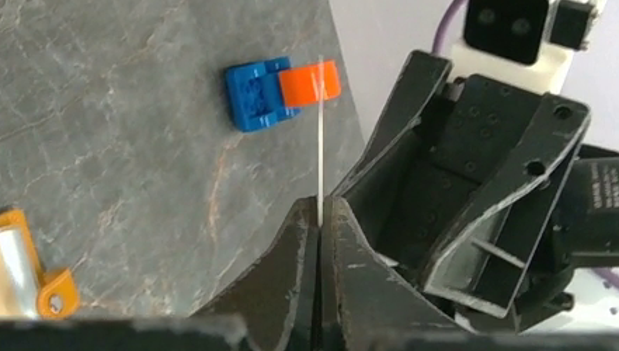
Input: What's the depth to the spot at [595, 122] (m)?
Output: 0.697 m.
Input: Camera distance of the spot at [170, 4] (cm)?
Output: 46.3 cm.
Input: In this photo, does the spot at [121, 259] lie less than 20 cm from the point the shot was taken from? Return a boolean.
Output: False
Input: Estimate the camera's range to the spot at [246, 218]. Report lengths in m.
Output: 0.530 m.
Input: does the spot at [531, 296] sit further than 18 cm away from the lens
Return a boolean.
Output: True
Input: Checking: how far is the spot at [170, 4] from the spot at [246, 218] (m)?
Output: 0.188 m.
